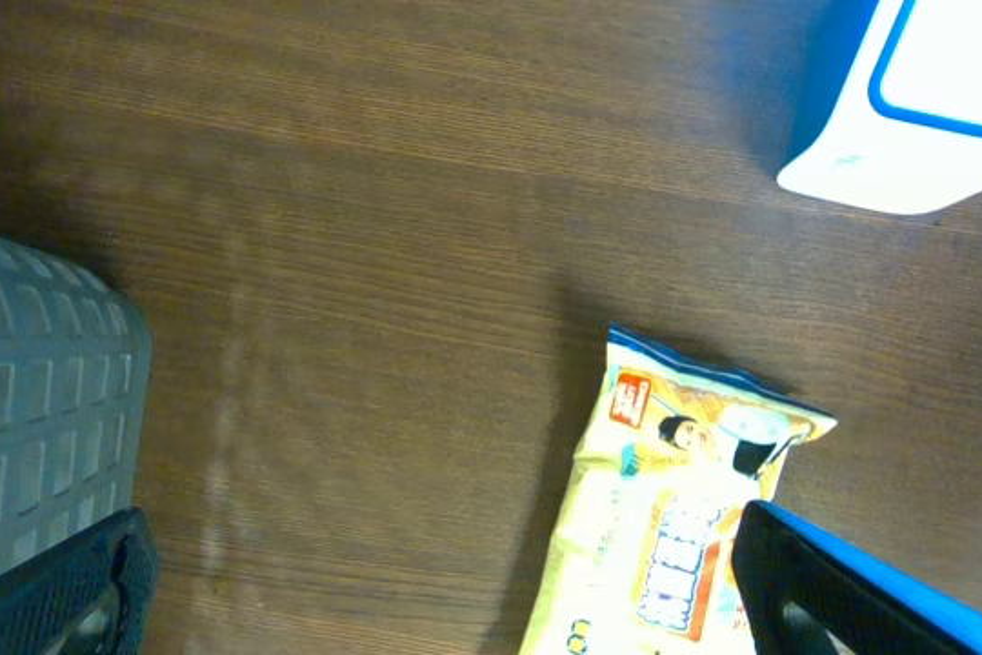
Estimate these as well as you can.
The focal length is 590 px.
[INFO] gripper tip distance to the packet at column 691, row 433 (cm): 25.0
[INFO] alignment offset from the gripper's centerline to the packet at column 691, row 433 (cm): 12.7 right and 11.3 down
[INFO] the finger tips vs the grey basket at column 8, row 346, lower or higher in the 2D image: lower
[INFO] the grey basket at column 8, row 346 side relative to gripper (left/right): left
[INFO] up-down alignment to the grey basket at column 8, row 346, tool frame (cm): 2.5 down
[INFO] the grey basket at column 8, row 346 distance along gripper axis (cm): 11.2
